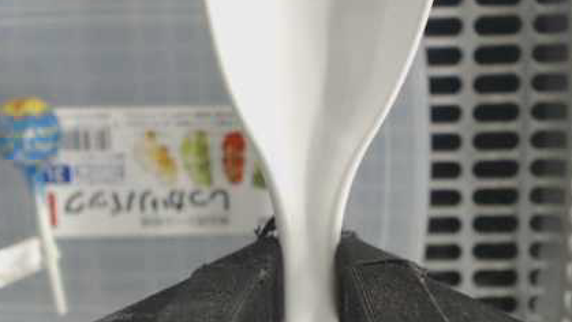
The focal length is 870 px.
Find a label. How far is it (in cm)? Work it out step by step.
Position in the image: (137, 171)
Opposite edges: (154, 109), (157, 235)
Apparent size = sqrt((157 - 154)^2 + (235 - 109)^2) = 126 px
Real size ≈ 5.3 cm
Distance = focal length * real size / apparent size = 870 * 5.3 / 126 = 36.6 cm
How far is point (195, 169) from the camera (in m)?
0.364
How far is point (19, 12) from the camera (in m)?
0.350
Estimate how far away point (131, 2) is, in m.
0.352
